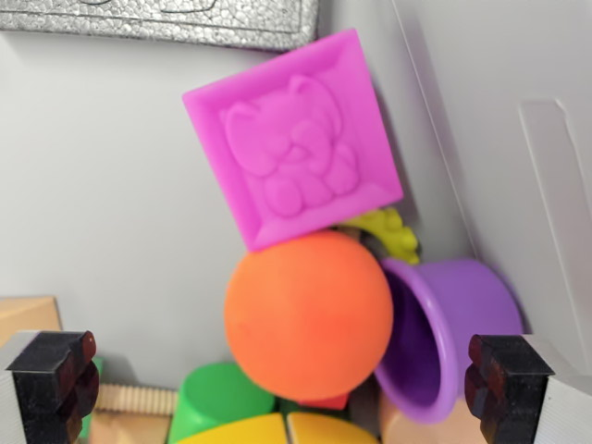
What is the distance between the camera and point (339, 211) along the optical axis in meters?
0.153

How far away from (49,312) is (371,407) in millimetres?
155

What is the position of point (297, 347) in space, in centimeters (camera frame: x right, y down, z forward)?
(-0.2, 3.8, 14.4)

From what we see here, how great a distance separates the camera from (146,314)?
221 millimetres

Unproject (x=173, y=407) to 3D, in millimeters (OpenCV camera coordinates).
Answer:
(-61, 87, 223)

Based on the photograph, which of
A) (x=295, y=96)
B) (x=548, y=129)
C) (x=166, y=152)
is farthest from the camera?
(x=166, y=152)

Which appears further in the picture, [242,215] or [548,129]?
[242,215]

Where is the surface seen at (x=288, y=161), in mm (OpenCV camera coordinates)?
(-5, -20, 148)

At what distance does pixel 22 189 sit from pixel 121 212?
4.2cm

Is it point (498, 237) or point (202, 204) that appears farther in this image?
point (202, 204)

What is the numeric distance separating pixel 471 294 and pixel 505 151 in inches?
2.10

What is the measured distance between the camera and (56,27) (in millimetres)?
161

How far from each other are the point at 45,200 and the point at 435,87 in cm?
16.7

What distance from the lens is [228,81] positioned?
141 mm

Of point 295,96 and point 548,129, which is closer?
point 548,129

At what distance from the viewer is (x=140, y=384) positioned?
0.757 ft

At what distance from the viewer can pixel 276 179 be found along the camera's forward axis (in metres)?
0.150

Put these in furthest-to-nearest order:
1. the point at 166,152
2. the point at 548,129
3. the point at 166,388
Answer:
the point at 166,388
the point at 166,152
the point at 548,129

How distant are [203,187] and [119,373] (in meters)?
0.103

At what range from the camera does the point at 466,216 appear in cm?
18.6

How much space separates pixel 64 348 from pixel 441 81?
0.134 meters

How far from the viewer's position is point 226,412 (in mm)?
196

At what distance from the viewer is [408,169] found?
0.193 metres
